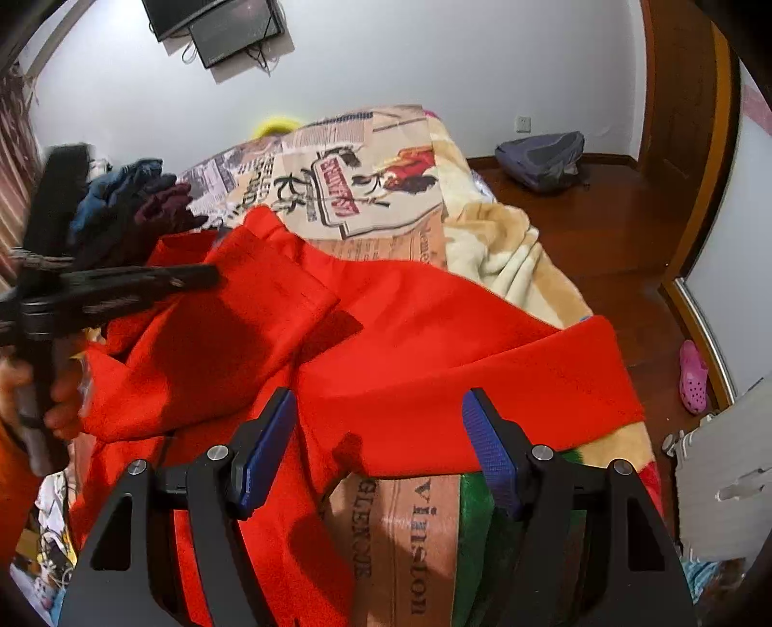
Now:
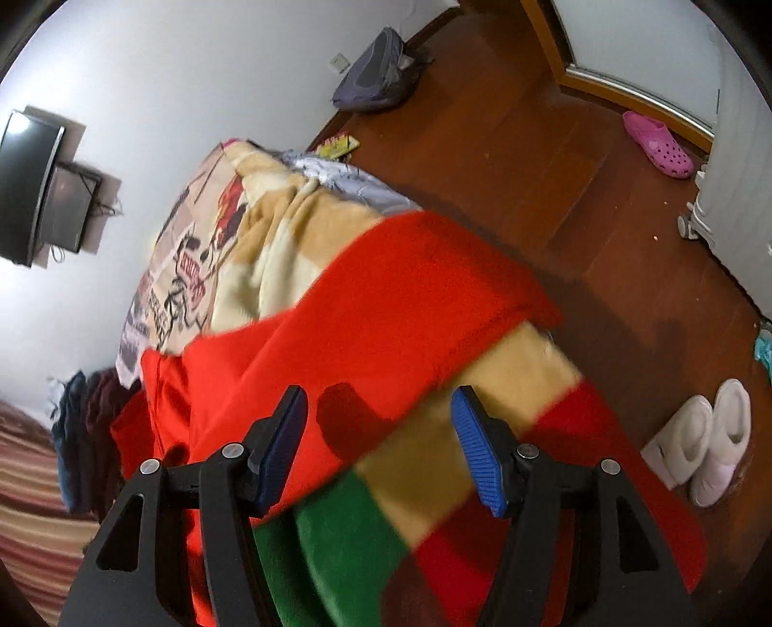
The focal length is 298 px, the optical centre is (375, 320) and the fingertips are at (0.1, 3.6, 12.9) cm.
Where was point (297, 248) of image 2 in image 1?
[532, 278]
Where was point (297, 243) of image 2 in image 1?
[533, 274]
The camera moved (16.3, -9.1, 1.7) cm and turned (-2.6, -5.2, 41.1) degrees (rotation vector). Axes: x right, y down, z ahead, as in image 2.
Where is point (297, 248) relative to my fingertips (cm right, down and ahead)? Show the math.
In image 1: (532, 278)
Lens distortion: too large to triangulate
Estimated depth ≈ 21.9 cm
Right of the camera ≈ -6.0 cm
Down from the camera ≈ -5.5 cm
From the fingertips = (right, down, depth) - fingertips = (-6.0, -5.5, 21.9) - (0.1, 3.6, 12.9) = (-6.1, -9.1, 9.0) cm
Between the fingers? no
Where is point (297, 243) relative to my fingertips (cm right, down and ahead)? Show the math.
In image 1: (533, 274)
Lens distortion: too large to triangulate
Estimated depth ≈ 22.1 cm
Right of the camera ≈ -6.1 cm
Down from the camera ≈ -6.0 cm
From the fingertips = (right, down, depth) - fingertips = (-6.1, -6.0, 22.1) - (0.1, 3.6, 12.9) = (-6.2, -9.6, 9.2) cm
Between the fingers? no
